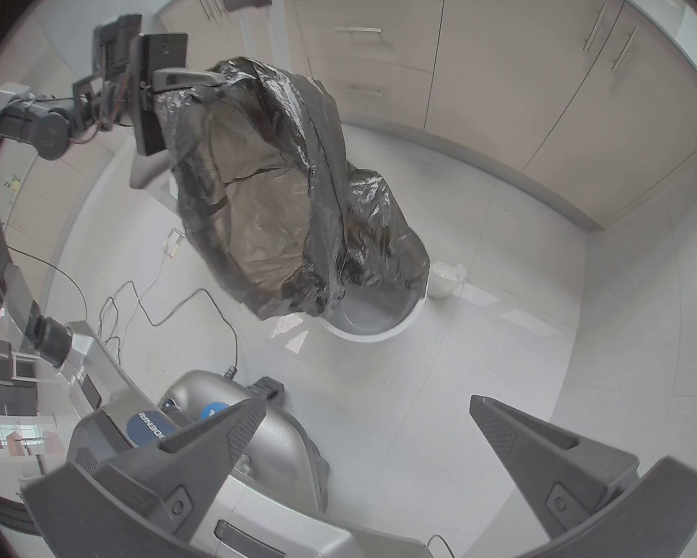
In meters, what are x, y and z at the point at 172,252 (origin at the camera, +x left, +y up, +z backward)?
(0.778, 0.126, -0.808)

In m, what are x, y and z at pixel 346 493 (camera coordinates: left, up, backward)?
(0.016, -0.639, -0.468)

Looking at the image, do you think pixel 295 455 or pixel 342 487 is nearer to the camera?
pixel 295 455

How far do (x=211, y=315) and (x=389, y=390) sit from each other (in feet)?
2.113

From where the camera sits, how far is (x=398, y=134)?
80.9 centimetres

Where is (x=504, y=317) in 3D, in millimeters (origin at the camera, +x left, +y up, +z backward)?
(-482, -113, -565)

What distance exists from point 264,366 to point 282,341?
97 mm

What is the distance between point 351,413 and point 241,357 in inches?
15.29

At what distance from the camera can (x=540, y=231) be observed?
0.624 meters

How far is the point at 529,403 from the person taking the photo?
472 mm

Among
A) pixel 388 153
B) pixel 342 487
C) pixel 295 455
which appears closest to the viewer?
pixel 295 455

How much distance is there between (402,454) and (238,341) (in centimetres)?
61.3

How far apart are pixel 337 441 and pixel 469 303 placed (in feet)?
1.867

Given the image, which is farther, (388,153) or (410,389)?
(388,153)

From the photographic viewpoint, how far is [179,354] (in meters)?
0.666

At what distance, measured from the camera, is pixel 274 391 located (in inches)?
20.09

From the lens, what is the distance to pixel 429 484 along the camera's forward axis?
1.462 feet

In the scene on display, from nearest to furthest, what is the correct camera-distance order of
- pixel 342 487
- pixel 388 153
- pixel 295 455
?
1. pixel 295 455
2. pixel 342 487
3. pixel 388 153

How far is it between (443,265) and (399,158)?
1.624 feet

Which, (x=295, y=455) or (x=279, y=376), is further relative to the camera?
(x=279, y=376)

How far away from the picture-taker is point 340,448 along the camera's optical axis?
1.700 ft

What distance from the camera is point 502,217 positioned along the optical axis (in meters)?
0.659

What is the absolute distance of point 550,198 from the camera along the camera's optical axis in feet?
2.015
